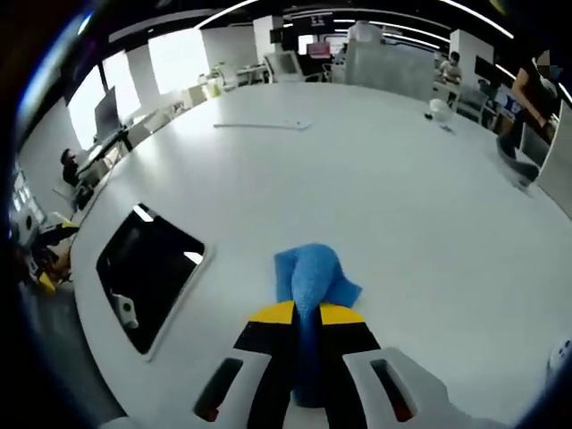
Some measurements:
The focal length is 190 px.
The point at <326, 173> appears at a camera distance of 26.3 centimeters.
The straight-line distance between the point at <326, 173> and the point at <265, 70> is 412.8 centimeters.
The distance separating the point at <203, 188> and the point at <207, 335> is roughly 21.8 centimeters.
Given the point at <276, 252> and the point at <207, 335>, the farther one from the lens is the point at <276, 252>.
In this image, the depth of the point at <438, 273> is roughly 15.2 centimeters.
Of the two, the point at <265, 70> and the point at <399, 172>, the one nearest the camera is the point at <399, 172>.
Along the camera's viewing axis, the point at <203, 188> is 27.0 centimeters out.
